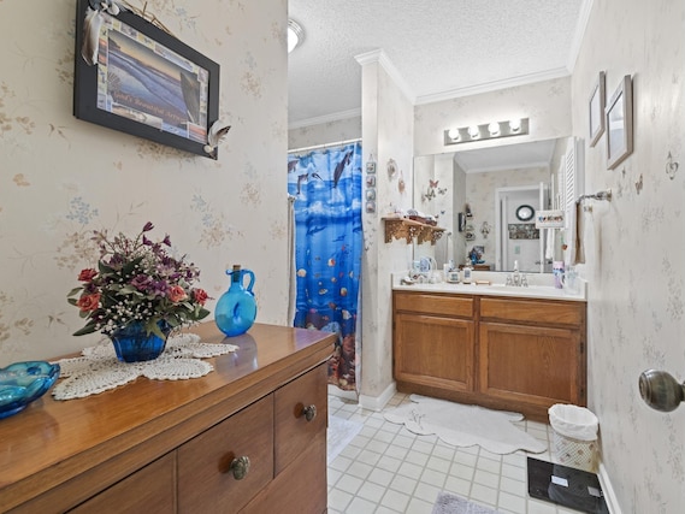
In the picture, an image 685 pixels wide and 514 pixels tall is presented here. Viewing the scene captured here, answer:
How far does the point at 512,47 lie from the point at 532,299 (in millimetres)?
1735

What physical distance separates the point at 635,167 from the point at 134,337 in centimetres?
165

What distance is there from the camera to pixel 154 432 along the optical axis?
50cm

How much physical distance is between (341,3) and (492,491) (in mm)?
2721

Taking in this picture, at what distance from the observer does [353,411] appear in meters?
2.51

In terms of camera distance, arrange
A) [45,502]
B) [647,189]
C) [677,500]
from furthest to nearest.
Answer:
[647,189]
[677,500]
[45,502]

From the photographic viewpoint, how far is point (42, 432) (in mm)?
451

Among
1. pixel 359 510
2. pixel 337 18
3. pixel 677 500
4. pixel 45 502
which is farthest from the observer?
pixel 337 18

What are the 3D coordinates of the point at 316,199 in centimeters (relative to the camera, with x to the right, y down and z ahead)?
(-21, -46, 273)

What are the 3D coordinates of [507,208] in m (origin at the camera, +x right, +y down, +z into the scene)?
(1.44, -0.42, 2.95)

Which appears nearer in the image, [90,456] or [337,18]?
[90,456]

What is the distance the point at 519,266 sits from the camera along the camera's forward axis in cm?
290

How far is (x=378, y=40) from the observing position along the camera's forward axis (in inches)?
89.9

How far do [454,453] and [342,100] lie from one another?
2.93m

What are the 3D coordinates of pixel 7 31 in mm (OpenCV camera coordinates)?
(-680, -457, 692)

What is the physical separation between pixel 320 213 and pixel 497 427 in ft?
6.40

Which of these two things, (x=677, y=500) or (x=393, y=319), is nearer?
(x=677, y=500)

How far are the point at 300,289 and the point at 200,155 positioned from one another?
181 cm

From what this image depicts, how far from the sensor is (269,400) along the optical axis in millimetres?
728

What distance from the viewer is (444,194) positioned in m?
3.18

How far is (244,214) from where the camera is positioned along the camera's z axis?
1.26 meters

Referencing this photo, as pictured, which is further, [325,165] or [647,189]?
[325,165]

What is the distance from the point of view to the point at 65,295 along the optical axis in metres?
0.77
